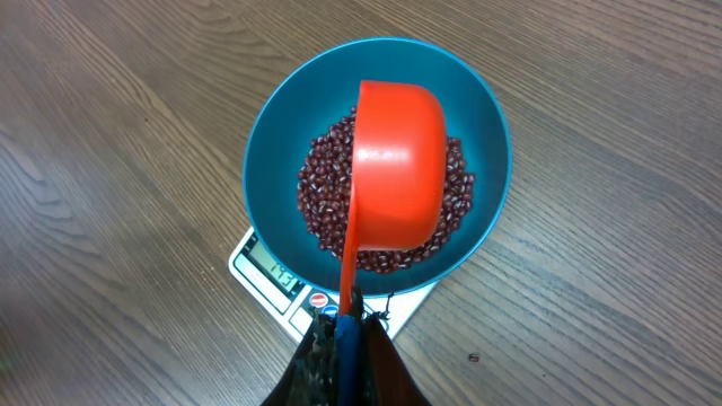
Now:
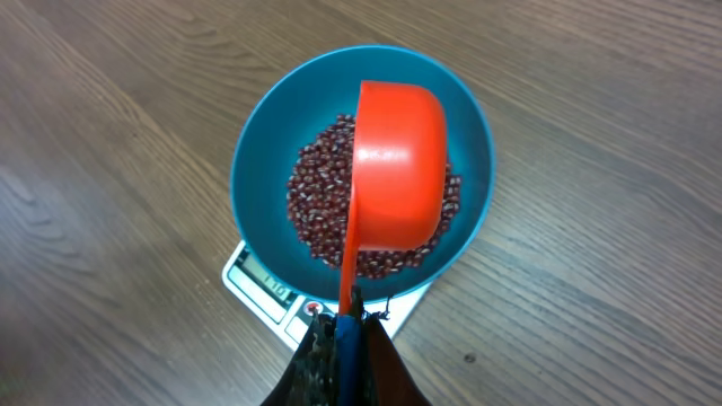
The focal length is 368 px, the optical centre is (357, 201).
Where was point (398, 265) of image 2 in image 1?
[407, 261]
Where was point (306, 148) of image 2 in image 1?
[318, 139]
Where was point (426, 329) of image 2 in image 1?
[431, 327]
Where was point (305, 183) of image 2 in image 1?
[316, 174]
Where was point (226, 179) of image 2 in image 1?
[237, 167]
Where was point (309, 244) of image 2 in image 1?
[318, 235]
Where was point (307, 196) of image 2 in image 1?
[318, 188]
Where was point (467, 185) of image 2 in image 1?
[480, 184]
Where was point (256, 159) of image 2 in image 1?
[269, 148]
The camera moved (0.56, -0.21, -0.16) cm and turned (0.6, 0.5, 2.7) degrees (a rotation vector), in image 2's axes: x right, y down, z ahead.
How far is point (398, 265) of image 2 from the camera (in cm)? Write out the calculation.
Match in image 1: (407, 261)
Lens distortion: small
Corrected for the turn = (407, 261) rotated by (-0.6, -0.5, -2.7) degrees = (407, 263)
Disparity in x = 407 - 398 = 9 px, too small to triangulate
Depth by eye: about 25.8 cm
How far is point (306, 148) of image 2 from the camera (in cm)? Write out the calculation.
Match in image 1: (318, 139)
Lens distortion: small
Corrected for the turn = (318, 139) rotated by (-0.6, -0.5, -2.7) degrees = (312, 145)
Disparity in x = 312 - 306 = 6 px, too small to triangulate
Depth by eye: about 29.6 cm
